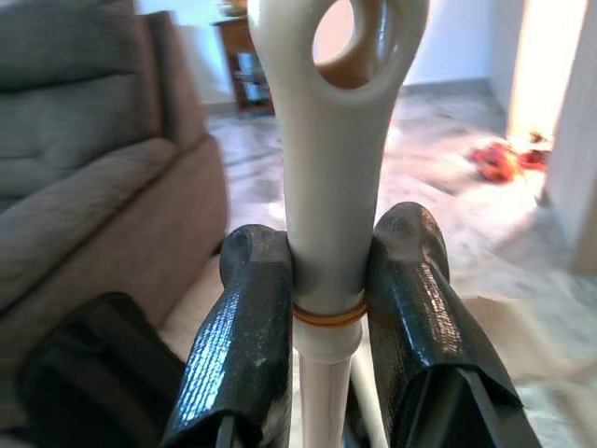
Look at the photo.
distance camera to the cream broom handle at (326, 187) (centimeters) = 7
distance camera to the surface at (492, 277) (centimeters) = 115
distance camera to the surface at (203, 326) (centimeters) = 6
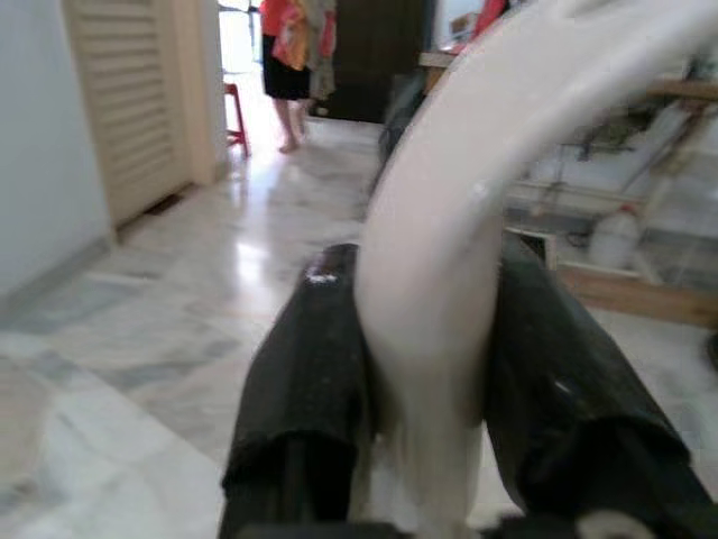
distance camera to the surface at (82, 501) (centimeters) = 83
distance camera to the surface at (83, 506) (centimeters) = 82
distance camera to the surface at (146, 472) (centimeters) = 88
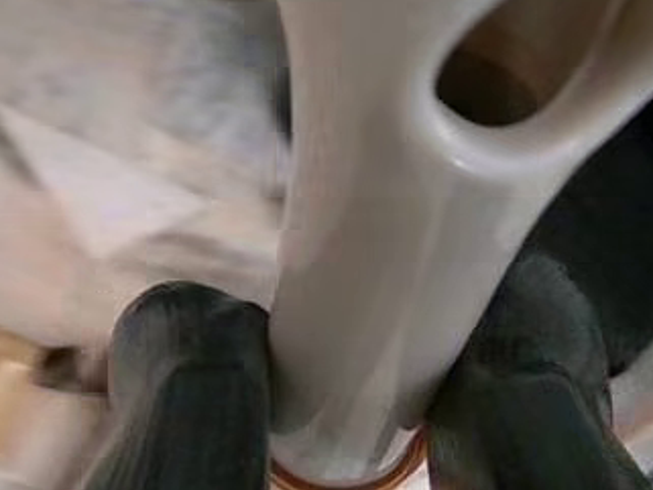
distance camera to the surface at (424, 228) (centimeters) = 7
distance camera to the surface at (641, 484) (centimeters) = 7
distance camera to the surface at (184, 135) (centimeters) = 122
